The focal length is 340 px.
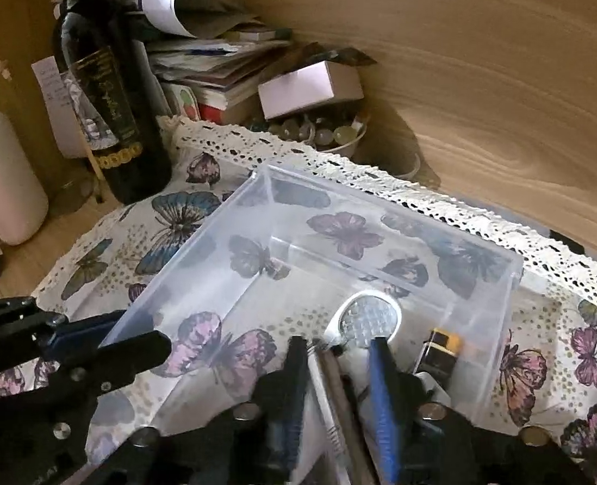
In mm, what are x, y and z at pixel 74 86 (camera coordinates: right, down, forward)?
(-196, -136, 219)

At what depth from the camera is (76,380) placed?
9.9 centimetres

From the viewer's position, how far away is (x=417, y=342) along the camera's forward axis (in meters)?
0.194

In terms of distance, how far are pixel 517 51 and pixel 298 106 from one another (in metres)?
0.192

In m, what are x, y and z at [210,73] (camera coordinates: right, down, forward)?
(-0.079, -0.146, 0.257)

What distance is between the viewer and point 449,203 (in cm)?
24.0

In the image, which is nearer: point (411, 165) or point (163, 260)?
point (163, 260)

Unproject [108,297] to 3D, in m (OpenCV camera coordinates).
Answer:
(-0.151, 0.040, 0.233)

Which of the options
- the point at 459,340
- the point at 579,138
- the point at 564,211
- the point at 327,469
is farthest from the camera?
the point at 564,211

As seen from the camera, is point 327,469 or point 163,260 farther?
point 163,260

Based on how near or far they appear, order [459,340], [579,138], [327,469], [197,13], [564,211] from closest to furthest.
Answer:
[327,469]
[459,340]
[579,138]
[564,211]
[197,13]

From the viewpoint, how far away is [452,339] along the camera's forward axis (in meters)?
0.183

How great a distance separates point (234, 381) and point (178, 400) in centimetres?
3.8

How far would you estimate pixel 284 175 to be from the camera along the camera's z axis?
0.650 ft

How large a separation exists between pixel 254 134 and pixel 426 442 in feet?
0.866

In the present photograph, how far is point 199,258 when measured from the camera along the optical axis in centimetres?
17.6

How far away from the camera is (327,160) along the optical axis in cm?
26.0

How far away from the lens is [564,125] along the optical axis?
20.8 centimetres

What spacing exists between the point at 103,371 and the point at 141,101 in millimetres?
251

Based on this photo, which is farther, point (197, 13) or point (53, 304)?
point (197, 13)

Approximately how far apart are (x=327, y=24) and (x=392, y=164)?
6.18 inches

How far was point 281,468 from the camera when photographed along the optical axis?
2.52 inches

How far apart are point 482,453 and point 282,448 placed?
1.88 inches
